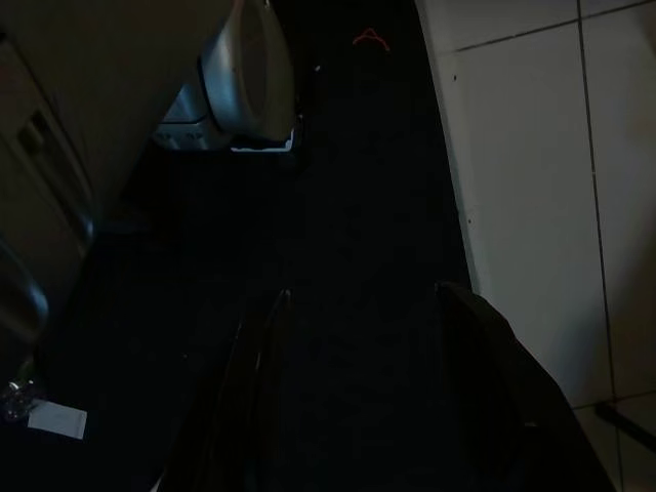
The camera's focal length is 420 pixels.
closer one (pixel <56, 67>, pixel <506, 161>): pixel <56, 67>
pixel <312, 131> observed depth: 595 mm
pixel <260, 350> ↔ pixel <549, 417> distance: 49 mm
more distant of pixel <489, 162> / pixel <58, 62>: pixel <489, 162>
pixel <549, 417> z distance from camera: 64 mm
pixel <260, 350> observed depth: 77 mm
